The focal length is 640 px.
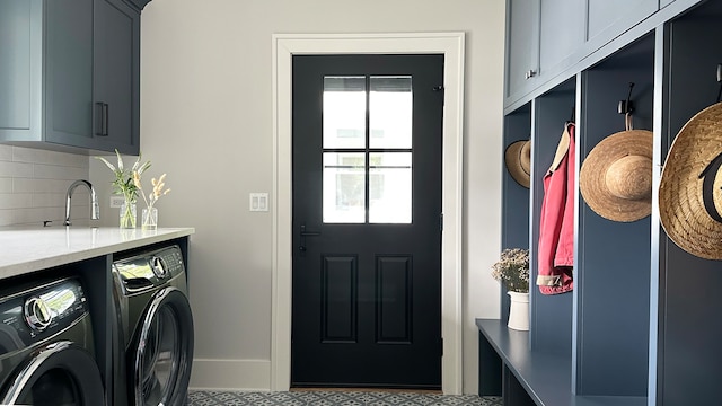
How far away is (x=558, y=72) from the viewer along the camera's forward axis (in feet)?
8.07

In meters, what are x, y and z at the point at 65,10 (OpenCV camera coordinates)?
(-1.29, -0.84, 2.78)

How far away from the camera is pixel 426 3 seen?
3488 mm

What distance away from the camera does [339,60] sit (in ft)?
11.6

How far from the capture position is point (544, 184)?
2793mm

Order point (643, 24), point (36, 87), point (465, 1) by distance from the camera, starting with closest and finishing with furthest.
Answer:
point (643, 24) < point (36, 87) < point (465, 1)

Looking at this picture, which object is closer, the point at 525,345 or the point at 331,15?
the point at 525,345

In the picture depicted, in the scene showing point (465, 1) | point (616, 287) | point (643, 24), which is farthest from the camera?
point (465, 1)

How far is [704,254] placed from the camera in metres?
1.48

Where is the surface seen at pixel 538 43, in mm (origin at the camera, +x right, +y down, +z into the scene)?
(781, -702, 2807)

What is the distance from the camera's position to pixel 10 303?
5.18ft

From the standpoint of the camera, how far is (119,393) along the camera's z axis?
2.22m

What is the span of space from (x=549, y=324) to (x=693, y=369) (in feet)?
3.94

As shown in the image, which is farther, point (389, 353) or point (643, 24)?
point (389, 353)

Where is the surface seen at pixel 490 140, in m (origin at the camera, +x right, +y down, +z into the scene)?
(0.71, -0.34, 3.51)

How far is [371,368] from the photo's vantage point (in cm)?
359

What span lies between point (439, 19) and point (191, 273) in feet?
6.48

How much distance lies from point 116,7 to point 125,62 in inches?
11.3

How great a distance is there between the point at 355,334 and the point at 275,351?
45 cm

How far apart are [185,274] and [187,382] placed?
0.50m

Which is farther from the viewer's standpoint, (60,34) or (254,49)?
(254,49)

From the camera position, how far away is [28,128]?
267 cm

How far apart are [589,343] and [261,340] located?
1.92 meters
